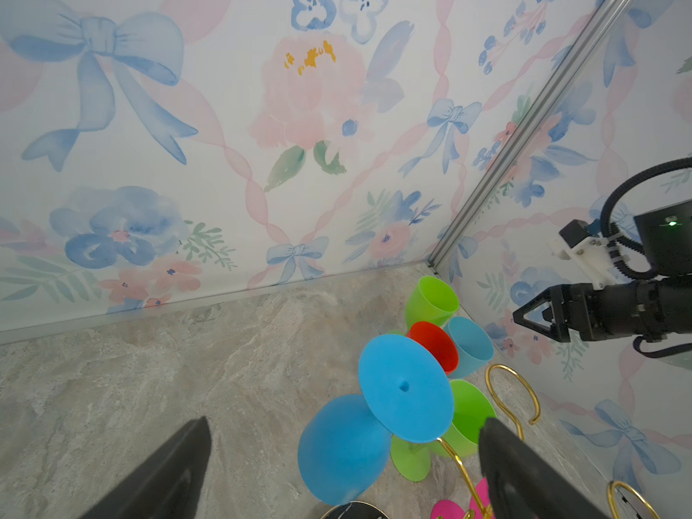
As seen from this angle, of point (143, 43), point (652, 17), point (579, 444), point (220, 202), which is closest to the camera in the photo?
point (143, 43)

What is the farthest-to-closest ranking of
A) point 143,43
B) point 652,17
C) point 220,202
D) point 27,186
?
point 652,17, point 220,202, point 27,186, point 143,43

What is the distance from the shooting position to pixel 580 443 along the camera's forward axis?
0.686m

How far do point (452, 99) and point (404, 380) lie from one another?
1.730ft

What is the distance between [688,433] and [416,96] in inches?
30.02

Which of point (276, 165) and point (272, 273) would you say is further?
point (272, 273)

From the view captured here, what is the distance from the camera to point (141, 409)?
0.403 m

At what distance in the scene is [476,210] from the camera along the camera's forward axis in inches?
32.94

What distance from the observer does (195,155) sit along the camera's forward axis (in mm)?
400

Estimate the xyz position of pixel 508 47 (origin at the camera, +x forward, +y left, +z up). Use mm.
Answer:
(545, -296, 362)

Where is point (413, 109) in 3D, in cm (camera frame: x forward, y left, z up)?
(53.3, -12.1, 25.0)

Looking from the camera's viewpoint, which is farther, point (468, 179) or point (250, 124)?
point (468, 179)

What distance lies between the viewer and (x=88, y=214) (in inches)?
15.00

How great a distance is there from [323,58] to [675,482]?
0.946m

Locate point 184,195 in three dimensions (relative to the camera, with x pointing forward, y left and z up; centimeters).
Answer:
(42.8, 23.4, 8.7)

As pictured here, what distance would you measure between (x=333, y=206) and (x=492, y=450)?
0.534 meters

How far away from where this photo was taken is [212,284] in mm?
565

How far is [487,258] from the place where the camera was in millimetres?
829

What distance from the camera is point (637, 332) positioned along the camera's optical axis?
334 mm

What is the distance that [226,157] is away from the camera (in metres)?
0.423

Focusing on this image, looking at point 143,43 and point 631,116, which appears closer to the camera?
point 143,43

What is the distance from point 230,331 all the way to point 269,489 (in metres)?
0.237

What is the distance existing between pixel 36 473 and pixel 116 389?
10.2 cm
